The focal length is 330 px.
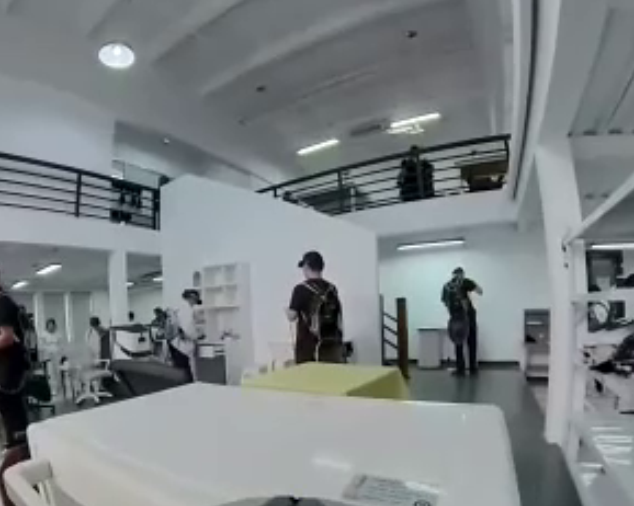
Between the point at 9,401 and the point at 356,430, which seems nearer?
the point at 356,430

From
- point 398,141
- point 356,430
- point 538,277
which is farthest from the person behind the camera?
point 398,141

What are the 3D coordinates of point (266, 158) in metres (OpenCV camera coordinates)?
(-1.148, -2.215, 7.789)

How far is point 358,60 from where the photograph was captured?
5.598 metres

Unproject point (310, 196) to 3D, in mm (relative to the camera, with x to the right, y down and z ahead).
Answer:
(-112, -1007, 5938)

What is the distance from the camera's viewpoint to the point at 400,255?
5.581 m

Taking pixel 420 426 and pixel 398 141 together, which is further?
pixel 398 141

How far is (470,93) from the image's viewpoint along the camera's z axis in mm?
6111

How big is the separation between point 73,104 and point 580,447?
7521 mm

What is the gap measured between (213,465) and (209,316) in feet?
15.444

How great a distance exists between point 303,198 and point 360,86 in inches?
96.21

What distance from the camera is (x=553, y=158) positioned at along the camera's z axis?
230.8cm

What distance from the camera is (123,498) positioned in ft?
0.494

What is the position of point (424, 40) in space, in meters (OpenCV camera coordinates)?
(1.714, -3.491, 5.071)

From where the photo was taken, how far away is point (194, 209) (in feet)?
16.571

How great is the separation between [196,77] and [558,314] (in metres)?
6.556

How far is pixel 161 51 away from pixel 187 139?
1.663 m

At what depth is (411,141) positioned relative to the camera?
6827 mm

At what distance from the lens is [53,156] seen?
4248 mm

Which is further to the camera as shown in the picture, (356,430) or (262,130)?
(262,130)

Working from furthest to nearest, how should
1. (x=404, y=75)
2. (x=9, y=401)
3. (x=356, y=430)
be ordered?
(x=404, y=75) > (x=9, y=401) > (x=356, y=430)

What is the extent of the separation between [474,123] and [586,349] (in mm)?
5875

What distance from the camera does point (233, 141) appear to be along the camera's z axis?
281.02 inches
